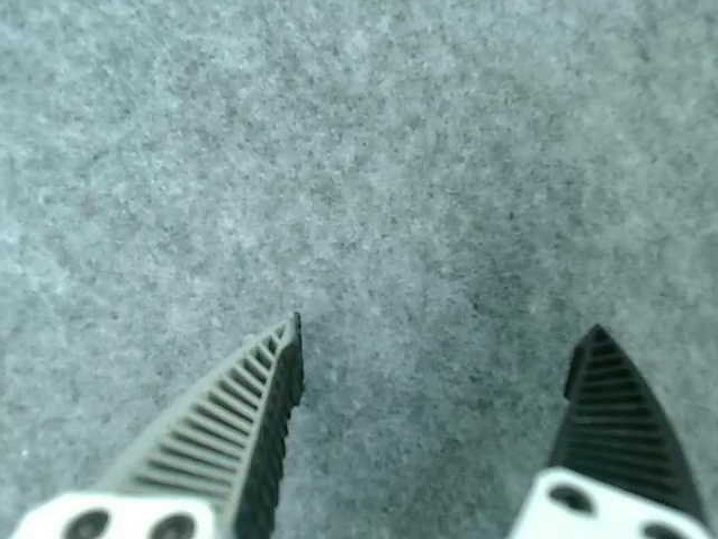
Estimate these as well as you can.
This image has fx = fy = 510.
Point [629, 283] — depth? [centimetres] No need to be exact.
15 centimetres
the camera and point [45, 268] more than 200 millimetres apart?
no
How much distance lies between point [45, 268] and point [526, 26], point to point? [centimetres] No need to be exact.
14 centimetres
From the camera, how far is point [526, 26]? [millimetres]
143 millimetres
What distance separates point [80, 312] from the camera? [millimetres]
129 millimetres
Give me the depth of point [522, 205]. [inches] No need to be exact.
6 inches
